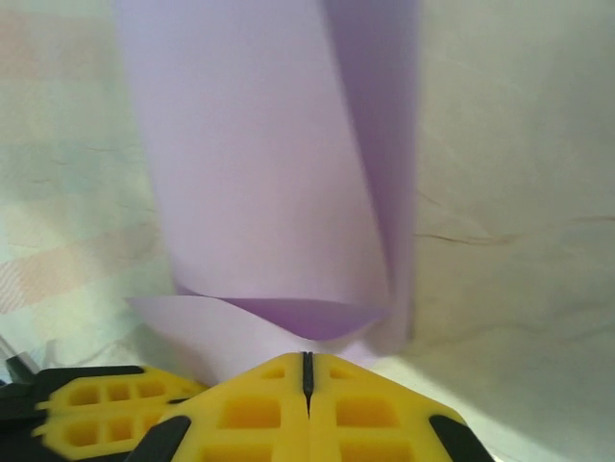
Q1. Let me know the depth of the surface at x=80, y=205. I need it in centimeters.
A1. 19.4 cm, roughly.

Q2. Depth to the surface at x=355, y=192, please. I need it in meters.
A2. Maybe 0.092 m.

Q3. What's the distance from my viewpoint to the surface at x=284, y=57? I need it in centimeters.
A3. Close to 9.3 cm.

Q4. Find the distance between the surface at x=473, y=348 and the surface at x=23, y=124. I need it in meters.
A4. The distance is about 0.249 m.

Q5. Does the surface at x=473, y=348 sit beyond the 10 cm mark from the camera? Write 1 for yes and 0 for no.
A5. 0

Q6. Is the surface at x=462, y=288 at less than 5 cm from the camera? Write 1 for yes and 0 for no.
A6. 0

